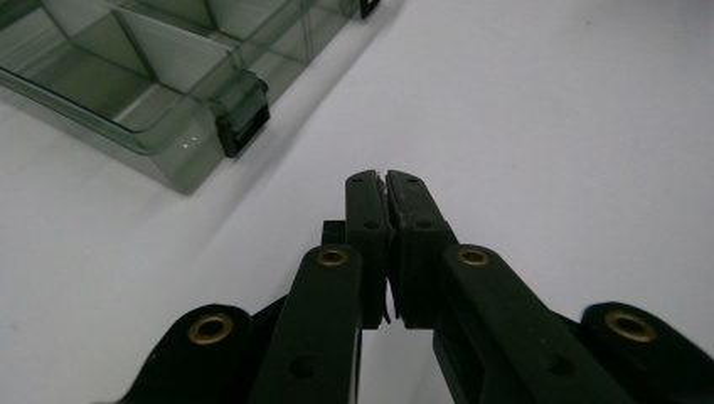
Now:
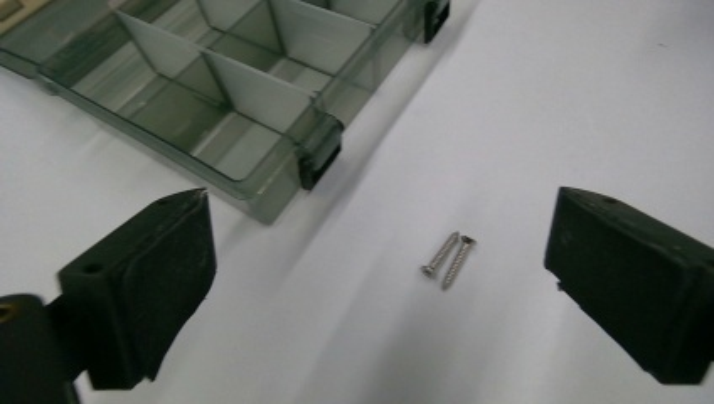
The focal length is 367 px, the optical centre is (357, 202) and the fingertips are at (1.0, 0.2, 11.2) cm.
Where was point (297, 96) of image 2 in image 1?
[214, 52]
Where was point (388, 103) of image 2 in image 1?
[323, 75]
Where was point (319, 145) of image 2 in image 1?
[239, 104]
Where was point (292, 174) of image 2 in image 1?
[211, 137]
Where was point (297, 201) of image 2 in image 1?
[221, 170]
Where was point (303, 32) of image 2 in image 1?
[233, 2]
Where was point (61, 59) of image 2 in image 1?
out of view
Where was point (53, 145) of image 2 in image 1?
out of view
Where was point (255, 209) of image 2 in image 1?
[172, 177]
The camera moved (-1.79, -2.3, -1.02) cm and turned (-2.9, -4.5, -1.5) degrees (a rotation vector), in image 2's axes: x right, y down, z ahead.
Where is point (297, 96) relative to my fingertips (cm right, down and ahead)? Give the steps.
In image 1: (214, 52)
Lens distortion: small
Without the rotation = (214, 52) rotated by (2.9, 4.5, 1.5) degrees = (248, 31)
Disparity in y = 31 − 96 = -65 px
Pixels from centre = 31 − 202 = -171 px
Depth = (focal length × move down − pixels from centre × move ahead) ÷ disparity = (367 × (-2.3) − (-171) × (-1.02)) ÷ (-65) = (-844.1 − 174.42) ÷ (-65) = -1018.52 ÷ (-65) = 15.7 cm
Right of the camera = (x − centre x) × depth ÷ focal length = (297 − 357) × 15.7 ÷ 367 = -2.6 cm
Down from the camera = (y − centre y) × depth ÷ focal length = (96 − 202) × 15.7 ÷ 367 = -4.5 cm
From the fingertips = (right, down, depth) − fingertips = (-2.6, -4.5, 15.7) − (1.0, 0.2, 11.2) = (-3.6, -4.7, 4.5) cm
Between the fingers? no
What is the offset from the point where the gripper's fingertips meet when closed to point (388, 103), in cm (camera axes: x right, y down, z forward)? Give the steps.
In image 1: (323, 75)
Lens distortion: small
Without the rotation = (323, 75) rotated by (2.9, 4.5, 1.5) degrees = (355, 54)
Disparity in y = 54 − 103 = -49 px
Pixels from centre = 54 − 202 = -148 px
Depth = (focal length × move down − pixels from centre × move ahead) ÷ disparity = (367 × (-2.3) − (-148) × (-1.02)) ÷ (-49) = (-844.1 − 150.96) ÷ (-49) = -995.06 ÷ (-49) = 20.3 cm
Right of the camera = (x − centre x) × depth ÷ focal length = (388 − 357) × 20.3 ÷ 367 = 1.7 cm
Down from the camera = (y − centre y) × depth ÷ focal length = (103 − 202) × 20.3 ÷ 367 = -5.5 cm
From the fingertips = (right, down, depth) − fingertips = (1.7, -5.5, 20.3) − (1.0, 0.2, 11.2) = (0.7, -5.7, 9.1) cm
Between the fingers? no
